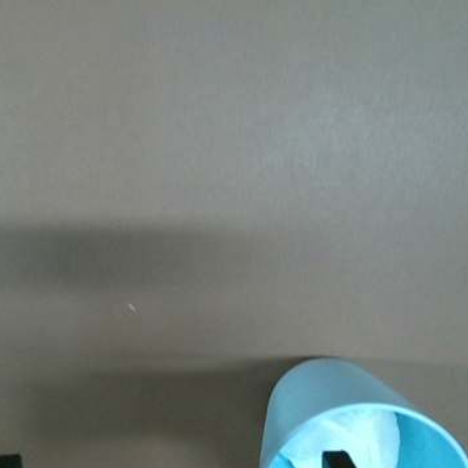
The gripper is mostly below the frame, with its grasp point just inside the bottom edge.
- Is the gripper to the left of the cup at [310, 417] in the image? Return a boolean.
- true
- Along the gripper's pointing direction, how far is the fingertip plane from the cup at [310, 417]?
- That'd be 1.1 cm.
